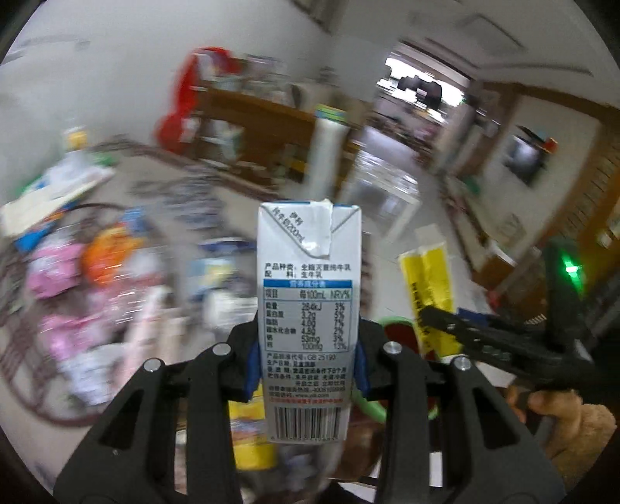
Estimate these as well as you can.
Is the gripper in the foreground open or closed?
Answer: Closed around an item
Let me check the distance from the white milk carton located at (x=309, y=294) to pixel (x=322, y=357). (in millimeters) Format: JSON
Answer: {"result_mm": 26}
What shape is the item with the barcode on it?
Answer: A tall rectangular box
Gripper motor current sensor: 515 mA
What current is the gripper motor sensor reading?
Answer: The gripper motor current sensor reads 515 mA.
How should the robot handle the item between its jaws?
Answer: Grip it gently by its sides and keep it upright so it isn't crushed or spilled.
